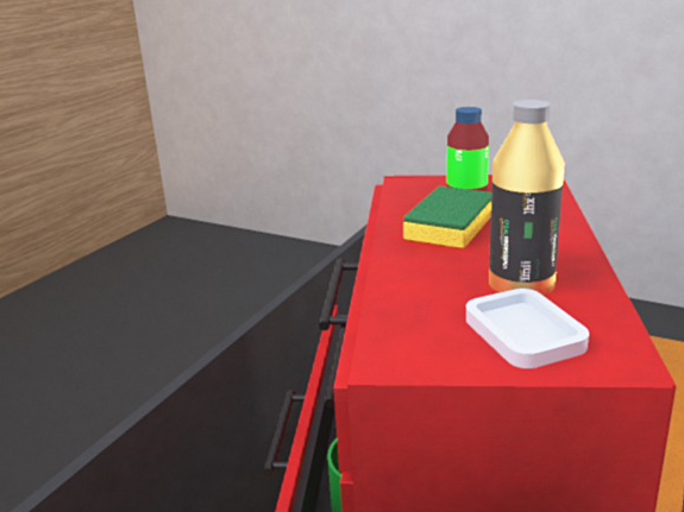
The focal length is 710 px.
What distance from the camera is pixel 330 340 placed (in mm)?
940

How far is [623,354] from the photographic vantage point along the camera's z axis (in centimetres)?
52.6

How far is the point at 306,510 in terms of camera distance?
713 millimetres

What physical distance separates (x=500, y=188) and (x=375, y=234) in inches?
7.84

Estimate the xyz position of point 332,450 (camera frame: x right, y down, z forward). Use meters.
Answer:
(-0.009, 0.201, 0.738)

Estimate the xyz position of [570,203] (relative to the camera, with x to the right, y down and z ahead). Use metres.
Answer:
(0.266, -0.061, 0.812)

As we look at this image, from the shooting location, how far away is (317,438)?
0.780 metres

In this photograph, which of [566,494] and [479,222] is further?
[479,222]

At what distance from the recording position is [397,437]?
0.528m

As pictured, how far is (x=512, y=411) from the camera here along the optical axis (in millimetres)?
508

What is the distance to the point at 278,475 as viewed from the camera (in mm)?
1392

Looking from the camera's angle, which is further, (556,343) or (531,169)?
(531,169)

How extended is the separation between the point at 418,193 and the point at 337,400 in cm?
39.7

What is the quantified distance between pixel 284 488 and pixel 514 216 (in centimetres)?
34.0

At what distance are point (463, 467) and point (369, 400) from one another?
0.299 feet

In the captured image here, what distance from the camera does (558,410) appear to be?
1.650 ft
